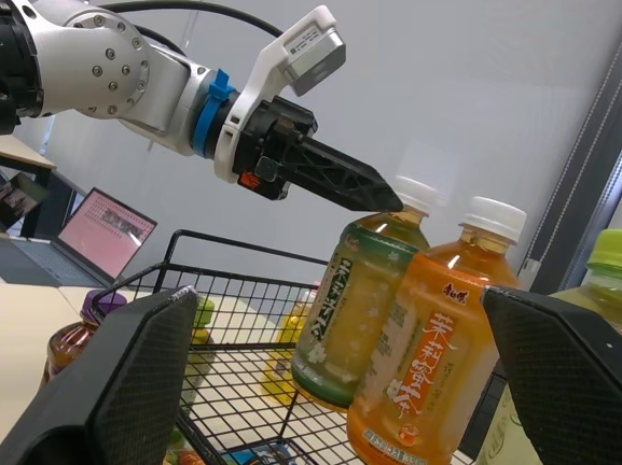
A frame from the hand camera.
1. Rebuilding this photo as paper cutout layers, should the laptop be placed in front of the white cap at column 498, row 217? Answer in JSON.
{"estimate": "no"}
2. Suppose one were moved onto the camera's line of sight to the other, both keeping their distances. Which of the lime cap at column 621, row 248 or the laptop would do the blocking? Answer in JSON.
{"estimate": "the lime cap"}
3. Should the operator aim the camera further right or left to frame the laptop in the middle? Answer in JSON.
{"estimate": "left"}
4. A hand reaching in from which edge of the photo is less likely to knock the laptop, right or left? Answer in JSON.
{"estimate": "right"}
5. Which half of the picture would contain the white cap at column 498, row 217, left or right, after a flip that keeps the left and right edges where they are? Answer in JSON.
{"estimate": "right"}
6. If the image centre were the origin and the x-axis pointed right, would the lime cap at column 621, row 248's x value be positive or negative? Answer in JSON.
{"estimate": "positive"}
